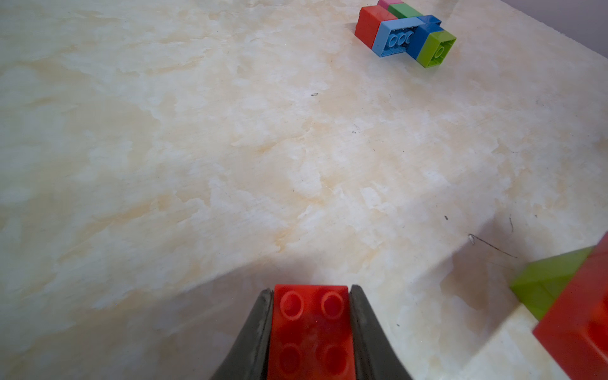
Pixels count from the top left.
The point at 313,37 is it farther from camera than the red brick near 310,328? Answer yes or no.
Yes.
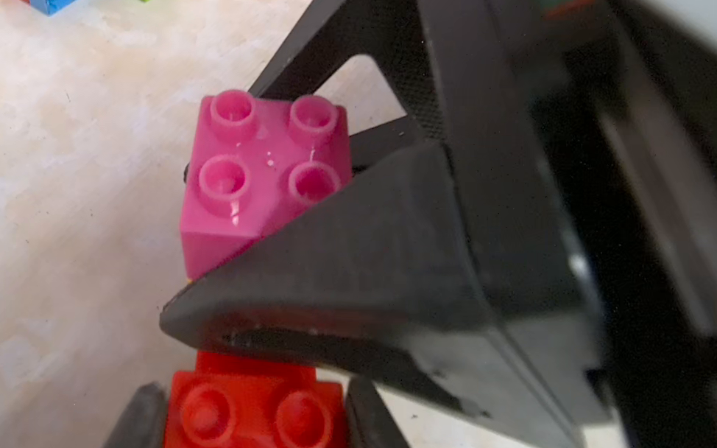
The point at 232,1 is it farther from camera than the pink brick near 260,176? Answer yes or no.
Yes.
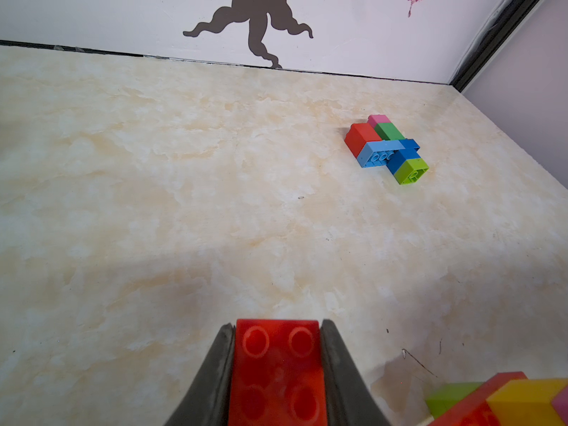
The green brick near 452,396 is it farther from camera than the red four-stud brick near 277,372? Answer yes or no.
Yes.
